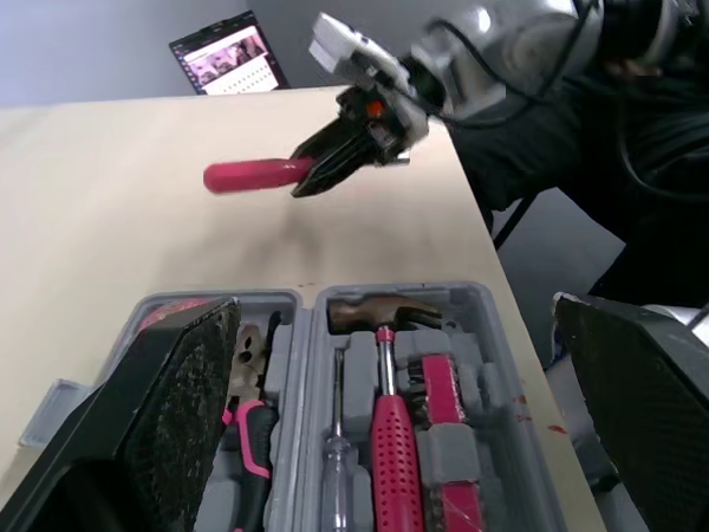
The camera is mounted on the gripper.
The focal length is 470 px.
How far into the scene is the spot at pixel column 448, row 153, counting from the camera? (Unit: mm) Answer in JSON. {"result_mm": 508}
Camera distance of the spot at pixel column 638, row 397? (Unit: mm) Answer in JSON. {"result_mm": 73}
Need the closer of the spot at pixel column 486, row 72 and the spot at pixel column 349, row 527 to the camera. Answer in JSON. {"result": "spot at pixel column 349, row 527"}
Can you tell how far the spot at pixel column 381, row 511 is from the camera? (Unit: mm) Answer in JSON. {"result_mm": 210}
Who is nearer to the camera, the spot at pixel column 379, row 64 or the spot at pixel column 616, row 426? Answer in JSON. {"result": "spot at pixel column 616, row 426"}
